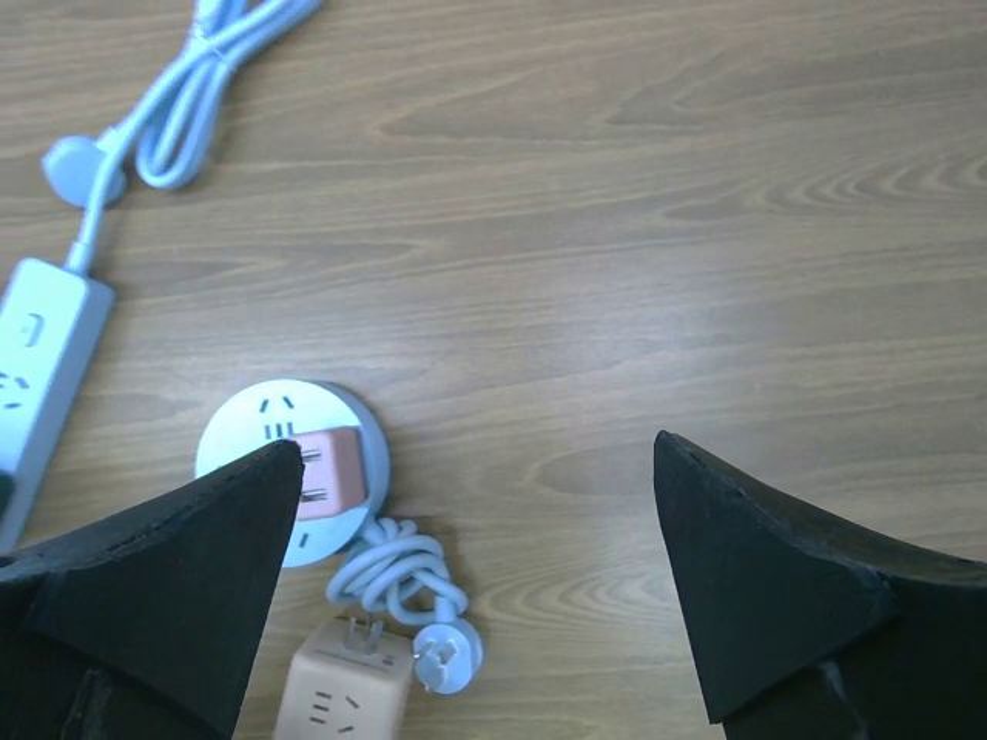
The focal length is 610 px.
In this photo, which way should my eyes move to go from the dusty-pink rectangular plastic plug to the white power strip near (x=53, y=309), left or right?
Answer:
left
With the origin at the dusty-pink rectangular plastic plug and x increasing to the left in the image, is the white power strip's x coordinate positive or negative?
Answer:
positive
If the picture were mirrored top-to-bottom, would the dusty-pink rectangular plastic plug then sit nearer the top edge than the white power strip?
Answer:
yes
